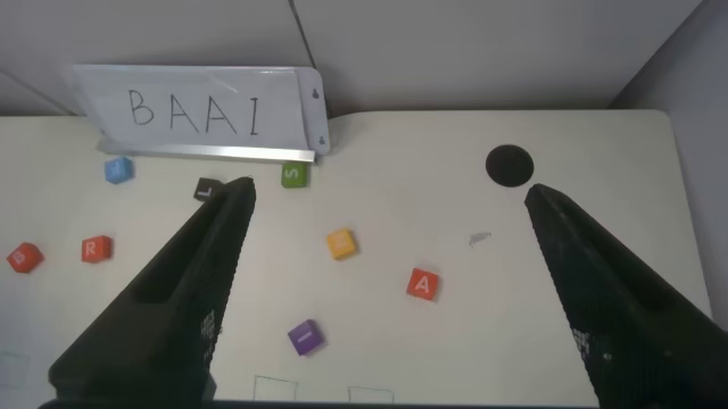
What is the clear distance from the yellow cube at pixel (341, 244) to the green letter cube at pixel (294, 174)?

7.7 centimetres

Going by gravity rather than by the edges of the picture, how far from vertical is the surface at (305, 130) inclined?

26 deg

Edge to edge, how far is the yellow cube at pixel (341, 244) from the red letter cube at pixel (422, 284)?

7.2 centimetres

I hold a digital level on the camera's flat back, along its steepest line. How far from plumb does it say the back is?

71 deg

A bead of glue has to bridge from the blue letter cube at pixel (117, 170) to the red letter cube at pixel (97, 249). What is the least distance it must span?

7.9 centimetres

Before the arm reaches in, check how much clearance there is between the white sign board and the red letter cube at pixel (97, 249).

12.3 centimetres

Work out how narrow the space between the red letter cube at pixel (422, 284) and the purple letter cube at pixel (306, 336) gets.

11.1 centimetres

